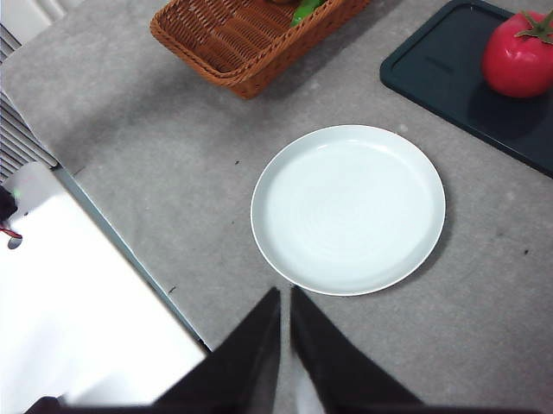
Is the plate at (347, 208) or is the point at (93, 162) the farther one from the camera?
the point at (93, 162)
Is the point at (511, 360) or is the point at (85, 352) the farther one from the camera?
the point at (85, 352)
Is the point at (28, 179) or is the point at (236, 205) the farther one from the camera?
the point at (28, 179)
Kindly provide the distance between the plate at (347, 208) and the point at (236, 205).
122 millimeters
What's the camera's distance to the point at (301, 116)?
464 millimeters
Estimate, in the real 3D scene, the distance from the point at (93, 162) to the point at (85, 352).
239 millimeters
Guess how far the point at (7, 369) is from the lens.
399 millimeters
